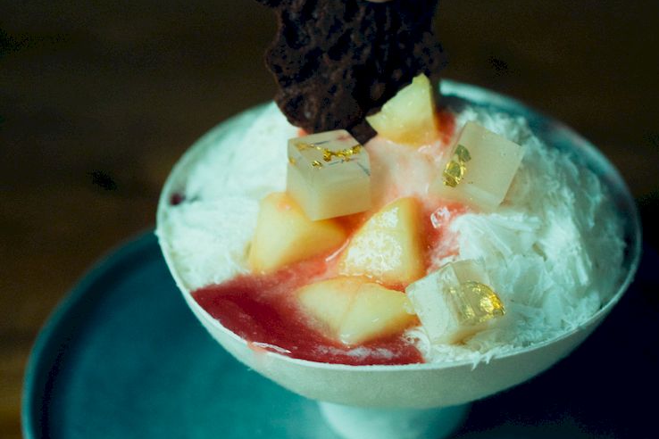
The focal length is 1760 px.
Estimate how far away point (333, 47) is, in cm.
55.3
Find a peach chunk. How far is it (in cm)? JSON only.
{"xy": [354, 310], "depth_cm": 50.6}
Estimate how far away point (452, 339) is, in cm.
49.4
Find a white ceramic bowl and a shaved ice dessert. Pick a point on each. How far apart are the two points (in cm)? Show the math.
White ceramic bowl: at (417, 385), depth ≈ 49.6 cm
Shaved ice dessert: at (396, 235), depth ≈ 51.7 cm
Difference across the image ≈ 4.2 cm
Depth difference = 51.7 − 49.6 = 2.1 cm
Total distance = √(difference across the image² + depth difference²) = √(4.2² + 2.1²) = 4.7 cm
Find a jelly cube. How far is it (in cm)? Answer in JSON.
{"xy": [454, 302], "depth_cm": 49.2}
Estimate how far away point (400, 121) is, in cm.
54.7
